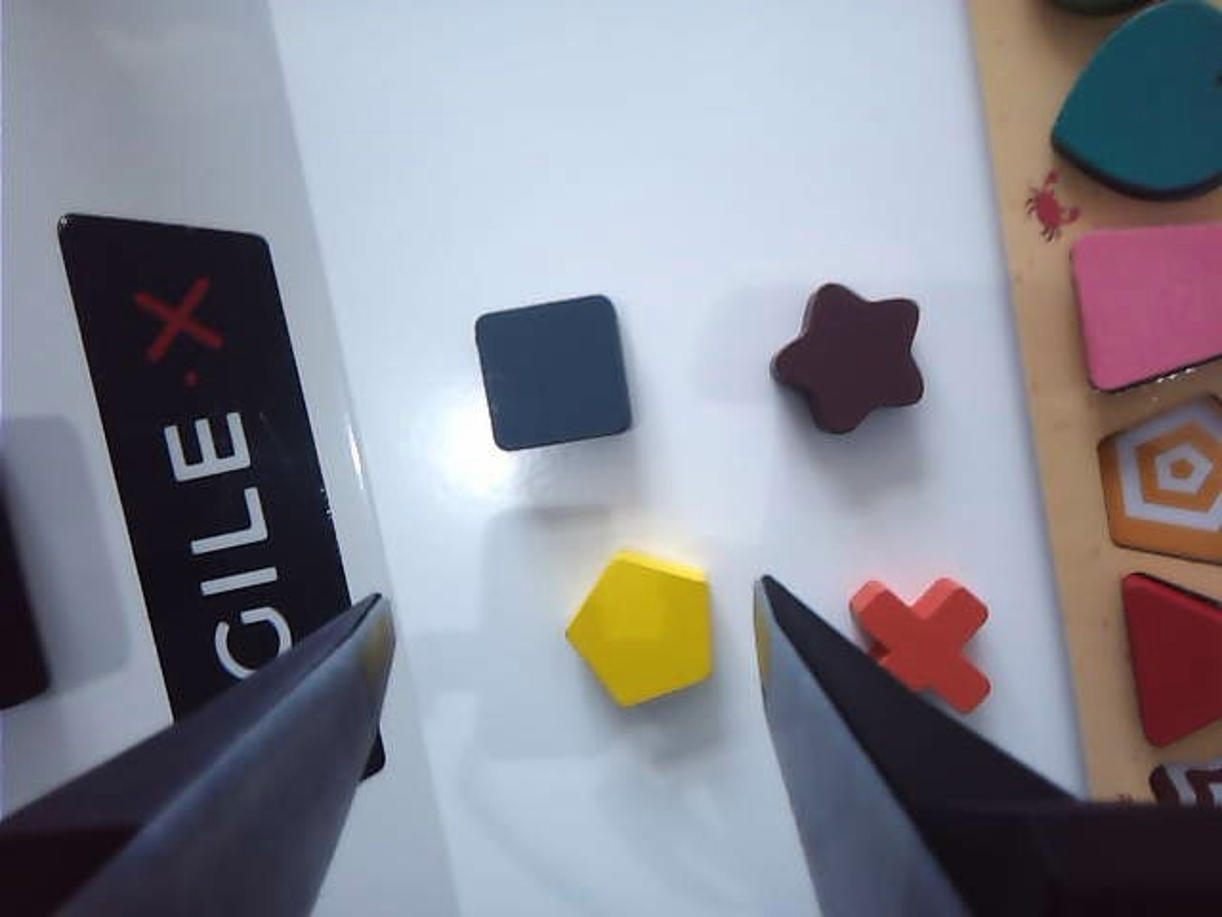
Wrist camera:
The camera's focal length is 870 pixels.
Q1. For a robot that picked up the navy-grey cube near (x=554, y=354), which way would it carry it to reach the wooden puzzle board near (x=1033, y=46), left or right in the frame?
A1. right

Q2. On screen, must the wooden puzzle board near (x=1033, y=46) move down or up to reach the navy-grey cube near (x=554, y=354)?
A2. down

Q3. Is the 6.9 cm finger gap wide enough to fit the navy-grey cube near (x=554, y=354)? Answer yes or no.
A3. Yes

